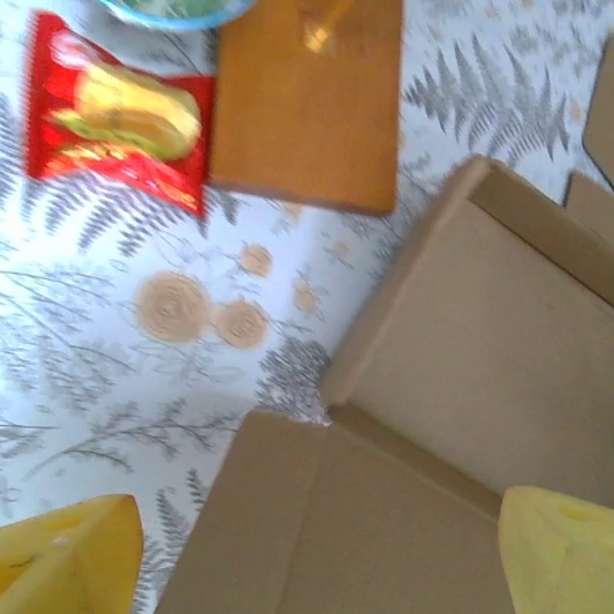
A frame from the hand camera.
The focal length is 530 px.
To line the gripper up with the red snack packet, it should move 10.7 cm to the left and 5.0 cm up.
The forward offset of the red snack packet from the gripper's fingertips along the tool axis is 21.8 cm.
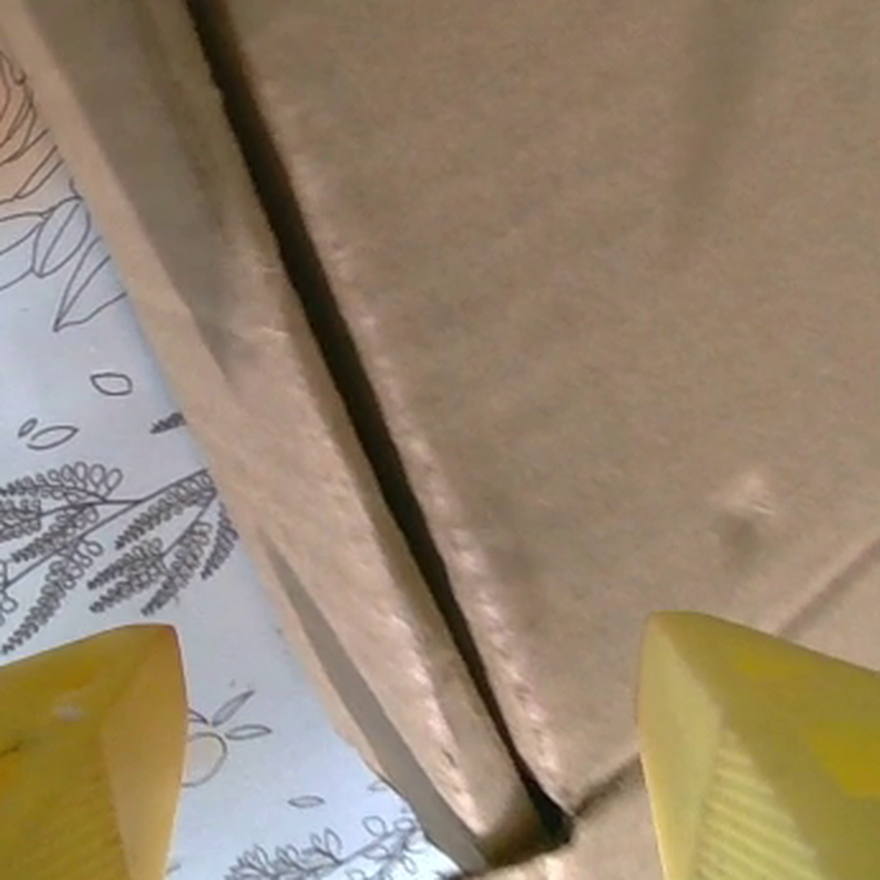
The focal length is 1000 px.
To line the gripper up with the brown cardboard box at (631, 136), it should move 2.4 cm to the right and 4.1 cm up.
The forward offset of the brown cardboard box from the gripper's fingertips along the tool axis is 3.7 cm.
